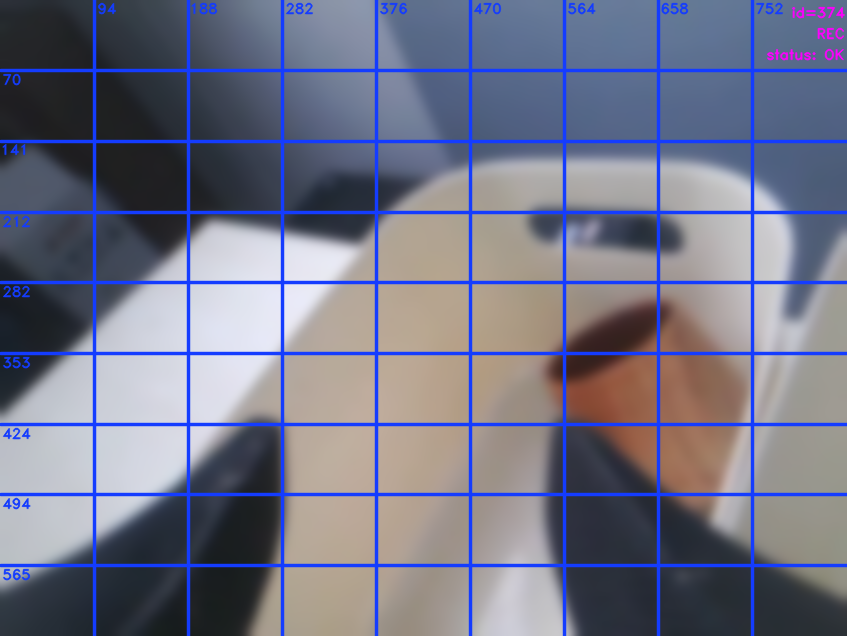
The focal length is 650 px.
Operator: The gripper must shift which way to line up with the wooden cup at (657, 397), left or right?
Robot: Right.
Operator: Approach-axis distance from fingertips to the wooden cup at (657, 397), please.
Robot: 12.6 centimeters.
